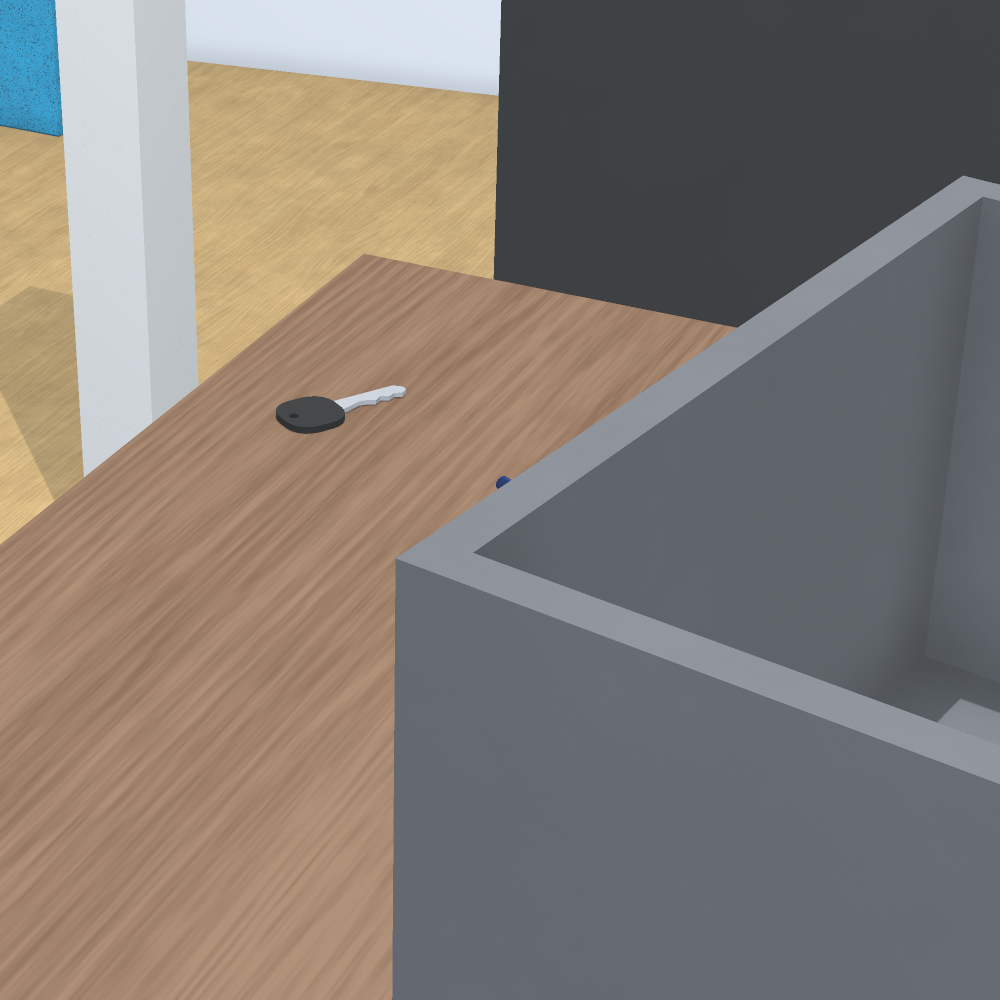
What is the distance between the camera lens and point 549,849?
1.892 ft

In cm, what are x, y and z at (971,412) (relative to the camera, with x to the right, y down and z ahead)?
(15.1, -2.8, 80.5)

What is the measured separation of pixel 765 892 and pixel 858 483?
0.775ft

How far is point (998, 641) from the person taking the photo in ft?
2.734

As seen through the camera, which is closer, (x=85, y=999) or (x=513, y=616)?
(x=513, y=616)

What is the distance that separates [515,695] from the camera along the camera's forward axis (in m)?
0.564

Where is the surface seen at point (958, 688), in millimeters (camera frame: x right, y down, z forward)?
(153, 63, 836)

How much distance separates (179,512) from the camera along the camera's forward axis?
36.73 inches

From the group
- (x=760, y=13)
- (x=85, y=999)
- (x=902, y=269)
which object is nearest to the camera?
(x=85, y=999)

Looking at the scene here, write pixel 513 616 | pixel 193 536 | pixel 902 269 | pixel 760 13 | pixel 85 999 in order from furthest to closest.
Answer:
1. pixel 760 13
2. pixel 193 536
3. pixel 902 269
4. pixel 85 999
5. pixel 513 616

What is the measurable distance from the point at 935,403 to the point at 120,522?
1.018 feet

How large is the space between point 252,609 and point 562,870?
12.47 inches

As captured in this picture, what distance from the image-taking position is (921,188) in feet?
4.017

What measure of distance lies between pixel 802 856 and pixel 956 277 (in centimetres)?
29.1

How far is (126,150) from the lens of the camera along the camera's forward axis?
2.199 meters

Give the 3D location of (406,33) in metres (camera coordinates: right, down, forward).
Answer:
(-0.136, -0.679, 3.654)

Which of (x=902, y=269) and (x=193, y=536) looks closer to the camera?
(x=902, y=269)

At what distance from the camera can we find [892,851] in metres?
0.519

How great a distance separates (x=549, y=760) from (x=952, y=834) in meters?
0.099

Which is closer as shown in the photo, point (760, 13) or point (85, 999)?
point (85, 999)

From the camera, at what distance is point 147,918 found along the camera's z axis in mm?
722

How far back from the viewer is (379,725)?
81.3 cm

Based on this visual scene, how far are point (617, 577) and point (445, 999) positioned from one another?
114 millimetres
